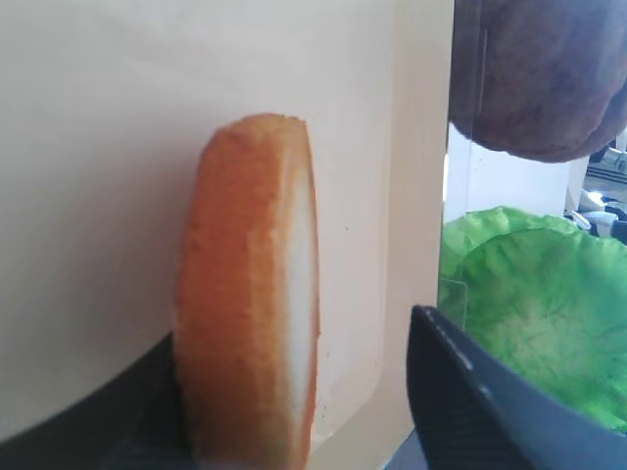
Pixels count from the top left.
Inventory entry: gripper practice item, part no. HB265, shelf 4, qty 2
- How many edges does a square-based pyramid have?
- Eight edges
- Quick check: how far is point (136, 53) from point (591, 329)? Report lengths in m.
- 0.244 metres
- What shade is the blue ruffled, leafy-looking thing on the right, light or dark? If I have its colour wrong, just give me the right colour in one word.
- Green
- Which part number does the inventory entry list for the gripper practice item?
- The part number listed is HB265.
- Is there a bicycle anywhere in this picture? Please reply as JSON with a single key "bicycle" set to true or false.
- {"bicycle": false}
- Tell me the distance from the viewpoint to point (441, 123). Report lengths in m.
- 0.214 metres
- Identify whichever of point (136, 53) and the spot @ (246, 294) lies farther from the camera.
- Point (136, 53)
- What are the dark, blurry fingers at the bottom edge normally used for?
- They are used for grasping and holding objects.
